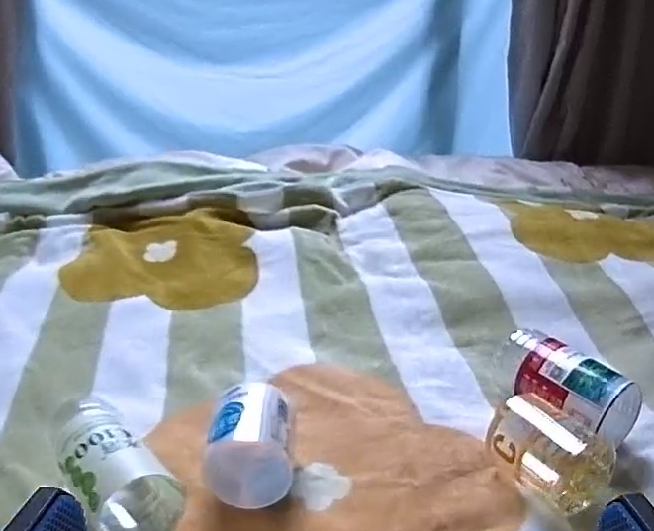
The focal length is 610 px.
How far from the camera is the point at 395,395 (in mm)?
532

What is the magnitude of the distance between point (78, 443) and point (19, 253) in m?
0.463

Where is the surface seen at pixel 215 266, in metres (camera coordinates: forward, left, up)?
(0.731, 0.135, 0.000)

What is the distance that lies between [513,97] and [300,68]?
17.97 inches

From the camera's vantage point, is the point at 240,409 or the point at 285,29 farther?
the point at 285,29

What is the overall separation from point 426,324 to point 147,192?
17.74 inches

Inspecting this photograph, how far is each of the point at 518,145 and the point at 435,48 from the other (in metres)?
0.280

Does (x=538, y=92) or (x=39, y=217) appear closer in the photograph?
(x=39, y=217)

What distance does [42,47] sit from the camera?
3.661ft

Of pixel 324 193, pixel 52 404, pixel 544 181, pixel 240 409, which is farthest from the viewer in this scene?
pixel 544 181

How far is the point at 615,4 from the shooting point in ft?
3.663

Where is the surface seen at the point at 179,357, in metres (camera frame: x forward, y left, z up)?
(0.583, 0.145, -0.088)

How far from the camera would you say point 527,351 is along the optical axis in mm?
506

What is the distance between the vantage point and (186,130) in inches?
48.68

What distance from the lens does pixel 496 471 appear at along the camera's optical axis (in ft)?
1.436

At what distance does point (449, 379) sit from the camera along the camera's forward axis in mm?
552

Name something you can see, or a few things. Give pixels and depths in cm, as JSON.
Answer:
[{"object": "blue-print cup", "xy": [247, 444], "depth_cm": 38.7}, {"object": "green-print cup", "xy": [119, 484], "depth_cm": 34.1}, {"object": "red-and-green cup", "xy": [572, 385], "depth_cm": 45.5}, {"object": "orange-print cup", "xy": [552, 461], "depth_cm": 38.6}]

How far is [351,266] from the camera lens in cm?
73.9
